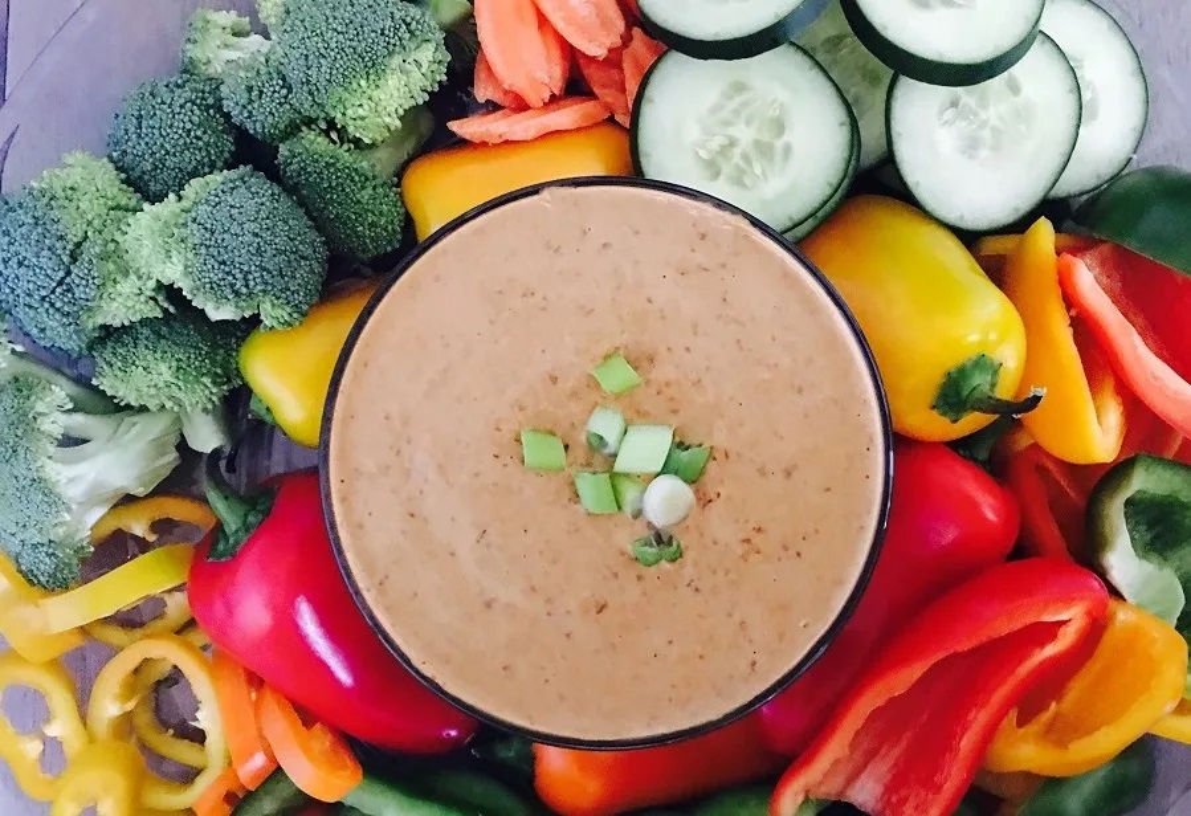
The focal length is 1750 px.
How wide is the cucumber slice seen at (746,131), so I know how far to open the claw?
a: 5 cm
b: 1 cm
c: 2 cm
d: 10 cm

a

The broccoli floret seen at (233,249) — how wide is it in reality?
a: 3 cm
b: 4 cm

b

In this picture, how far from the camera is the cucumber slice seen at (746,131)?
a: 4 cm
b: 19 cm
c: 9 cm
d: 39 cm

d

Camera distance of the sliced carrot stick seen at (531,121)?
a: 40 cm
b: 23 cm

a

